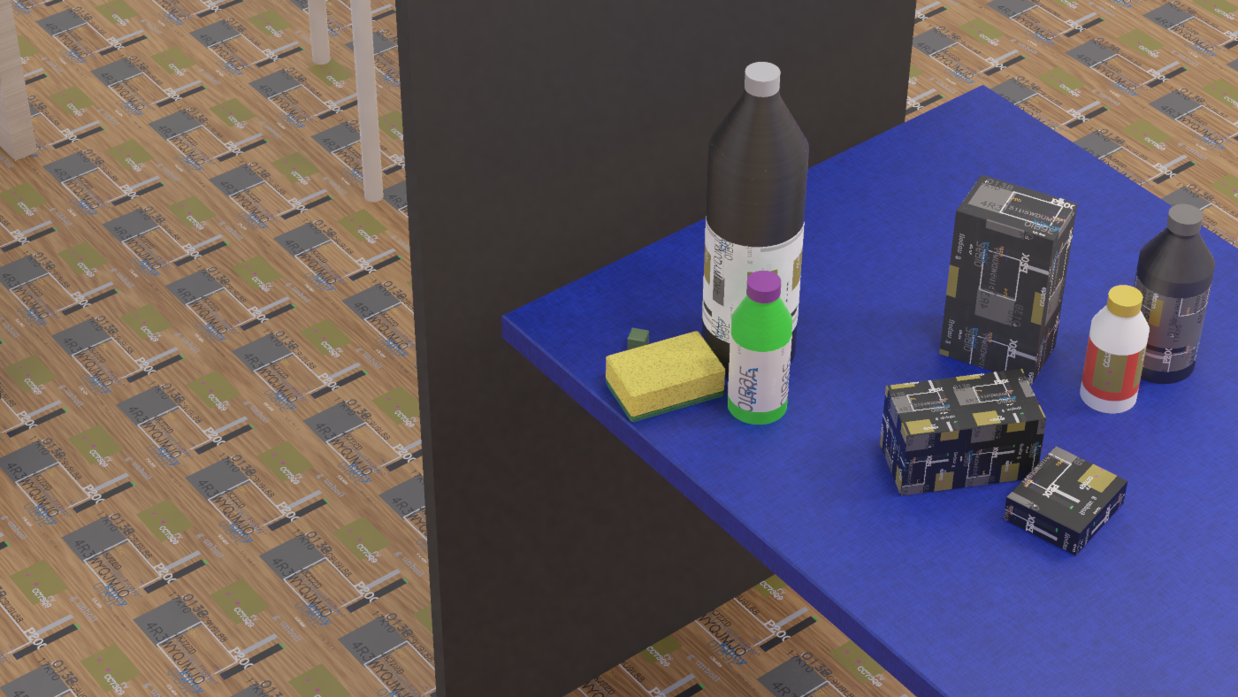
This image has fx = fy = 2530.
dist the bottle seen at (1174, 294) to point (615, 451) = 0.78 meters.
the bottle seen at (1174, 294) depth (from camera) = 2.26 meters.
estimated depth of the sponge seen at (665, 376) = 2.28 meters.
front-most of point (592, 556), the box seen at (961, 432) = The box seen at (961, 432).
